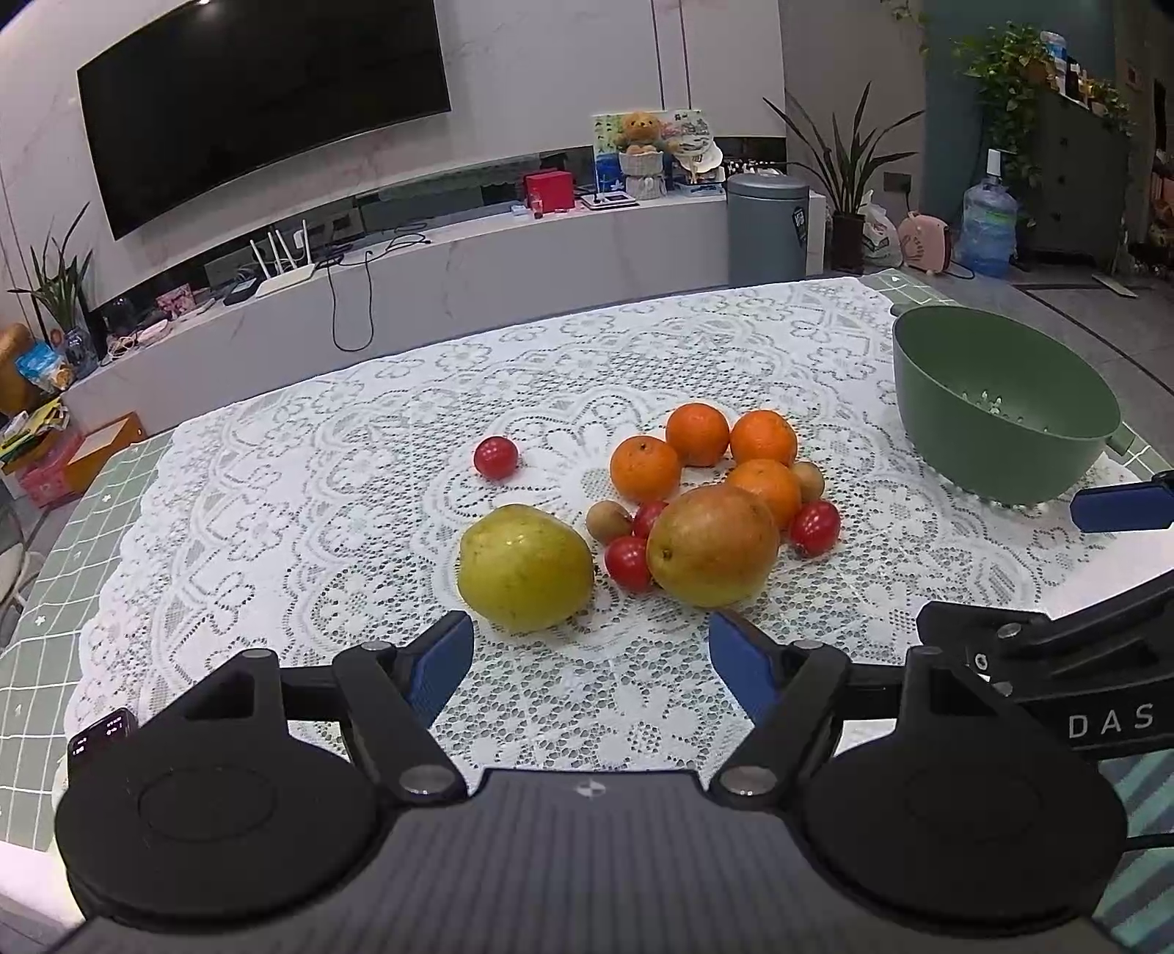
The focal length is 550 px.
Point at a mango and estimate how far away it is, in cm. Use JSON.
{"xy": [713, 544], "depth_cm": 25.2}
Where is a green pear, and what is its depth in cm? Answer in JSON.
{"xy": [523, 568], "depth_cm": 25.8}
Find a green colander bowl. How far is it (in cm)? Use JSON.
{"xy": [945, 390], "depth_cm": 28.2}
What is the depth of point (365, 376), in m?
0.564
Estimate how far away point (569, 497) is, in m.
0.369
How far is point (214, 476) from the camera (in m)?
0.453
